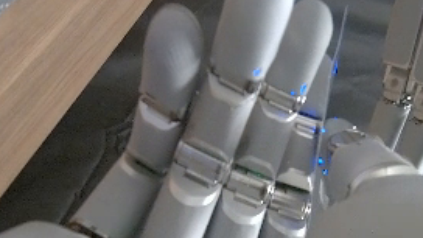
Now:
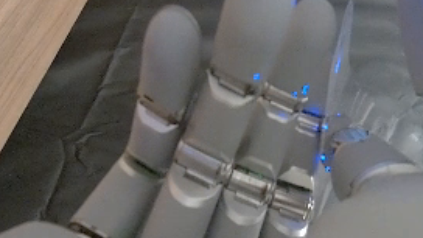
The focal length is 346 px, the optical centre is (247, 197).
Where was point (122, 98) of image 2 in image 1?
hidden
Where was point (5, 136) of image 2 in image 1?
[56, 120]
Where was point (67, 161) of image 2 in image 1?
[107, 150]
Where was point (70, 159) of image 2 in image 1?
[110, 149]
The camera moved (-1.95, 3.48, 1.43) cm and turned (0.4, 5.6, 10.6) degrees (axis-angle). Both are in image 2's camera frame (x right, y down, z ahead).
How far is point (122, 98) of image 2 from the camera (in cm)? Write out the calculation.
Same point in image 1: hidden, so can't triangulate
Depth ≈ 63.1 cm
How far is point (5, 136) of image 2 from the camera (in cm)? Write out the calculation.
Same point in image 1: (56, 120)
Lens distortion: small, but non-square pixels can throw off triangulation
Depth ≈ 50.6 cm
